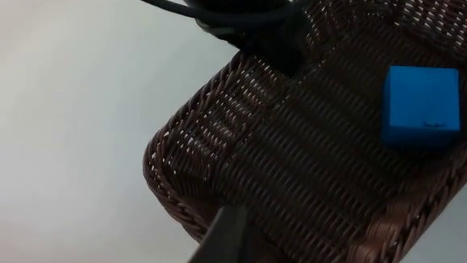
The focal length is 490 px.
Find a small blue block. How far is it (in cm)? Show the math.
Pixel: (422, 110)
Edge pixels: (420, 146), (423, 68)
Apparent size = sqrt((423 - 420)^2 + (146 - 68)^2) = 78 px
Actual size ≈ 6.3 cm
Depth = focal length * actual size / apparent size = 490 * 6.3 / 78 = 39.6 cm
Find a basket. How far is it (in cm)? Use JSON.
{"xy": [339, 204], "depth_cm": 40.2}
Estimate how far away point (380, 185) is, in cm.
40.4
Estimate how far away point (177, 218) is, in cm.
35.7
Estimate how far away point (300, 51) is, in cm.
35.8
